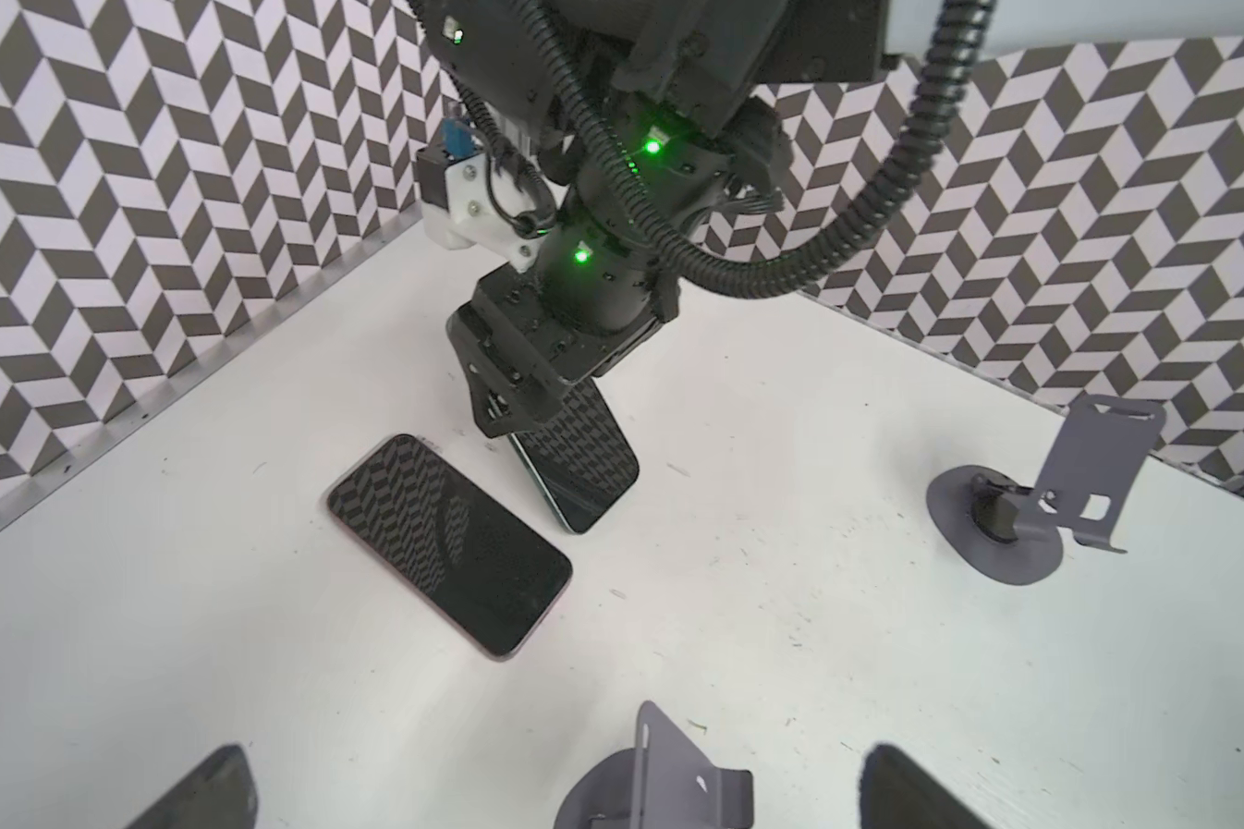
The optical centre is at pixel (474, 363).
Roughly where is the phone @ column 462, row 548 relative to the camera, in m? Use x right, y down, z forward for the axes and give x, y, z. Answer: (-0.048, 0.072, 0.370)
